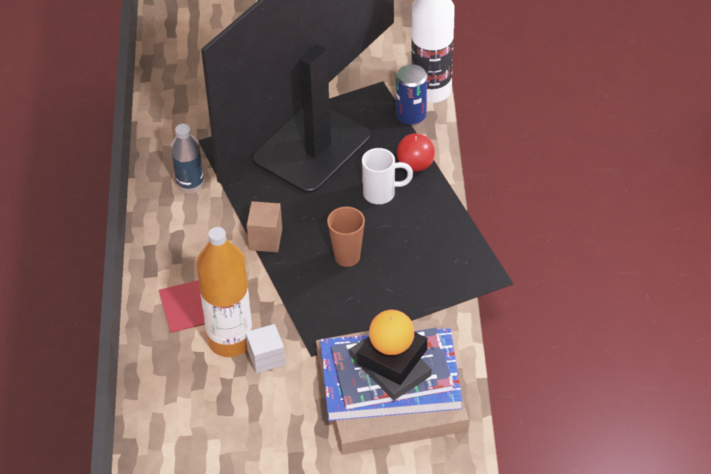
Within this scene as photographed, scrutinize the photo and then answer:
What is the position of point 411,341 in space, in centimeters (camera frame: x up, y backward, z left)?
(-18.6, -301.5, -10.0)

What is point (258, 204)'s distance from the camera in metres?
3.368

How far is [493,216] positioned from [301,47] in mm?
1069

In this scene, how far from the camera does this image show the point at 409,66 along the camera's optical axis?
11.658 feet

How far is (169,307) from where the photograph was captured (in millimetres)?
3298

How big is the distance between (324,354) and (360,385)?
10.8 centimetres

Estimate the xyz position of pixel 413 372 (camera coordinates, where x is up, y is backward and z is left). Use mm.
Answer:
(-246, -3061, -105)

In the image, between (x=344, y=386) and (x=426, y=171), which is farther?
(x=426, y=171)

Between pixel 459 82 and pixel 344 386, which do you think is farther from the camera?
pixel 459 82

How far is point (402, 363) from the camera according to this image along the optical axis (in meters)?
3.029

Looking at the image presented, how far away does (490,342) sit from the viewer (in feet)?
13.077

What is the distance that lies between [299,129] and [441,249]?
440 mm

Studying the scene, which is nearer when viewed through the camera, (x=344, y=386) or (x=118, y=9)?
(x=344, y=386)

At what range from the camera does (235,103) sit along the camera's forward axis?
3.222m

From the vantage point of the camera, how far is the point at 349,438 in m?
3.050

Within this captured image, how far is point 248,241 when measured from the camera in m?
3.370

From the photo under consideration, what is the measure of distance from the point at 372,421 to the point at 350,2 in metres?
0.876
